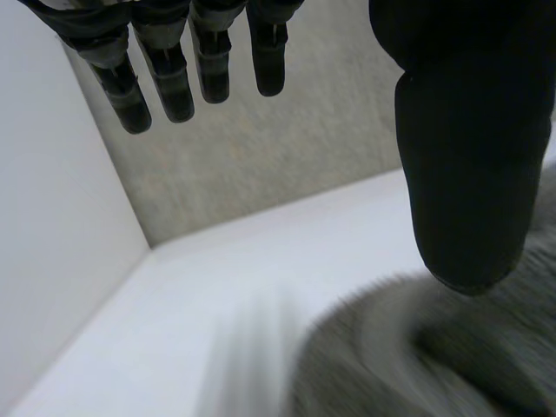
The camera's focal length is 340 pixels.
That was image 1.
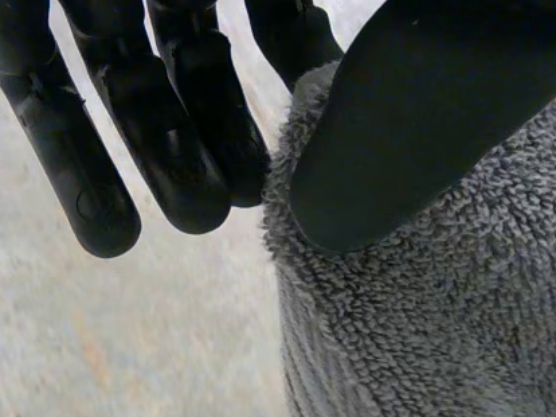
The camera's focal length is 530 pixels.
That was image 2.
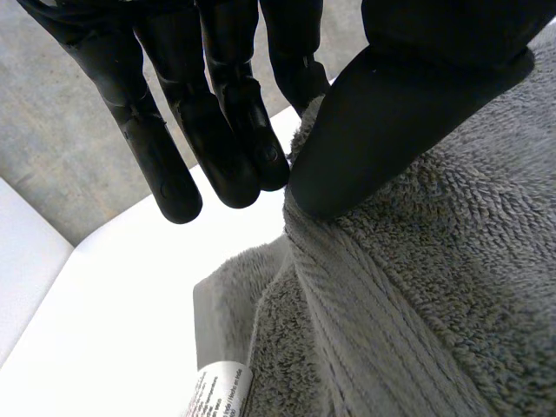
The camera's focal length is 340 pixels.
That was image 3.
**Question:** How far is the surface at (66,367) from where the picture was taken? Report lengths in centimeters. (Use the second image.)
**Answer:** Looks like 63.5 cm.

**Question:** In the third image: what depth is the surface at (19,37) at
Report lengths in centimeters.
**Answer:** Maybe 50.1 cm.

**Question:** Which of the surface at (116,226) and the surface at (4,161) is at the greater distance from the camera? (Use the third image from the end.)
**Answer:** That's the surface at (116,226).

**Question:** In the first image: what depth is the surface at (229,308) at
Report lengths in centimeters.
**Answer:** Looks like 41.1 cm.

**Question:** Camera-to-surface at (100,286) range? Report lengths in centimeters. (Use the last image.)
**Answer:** Somewhere near 40.4 cm.

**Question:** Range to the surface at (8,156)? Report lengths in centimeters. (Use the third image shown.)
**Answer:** Somewhere near 55.2 cm.

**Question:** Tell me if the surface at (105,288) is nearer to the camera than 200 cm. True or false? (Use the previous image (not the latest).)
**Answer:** true

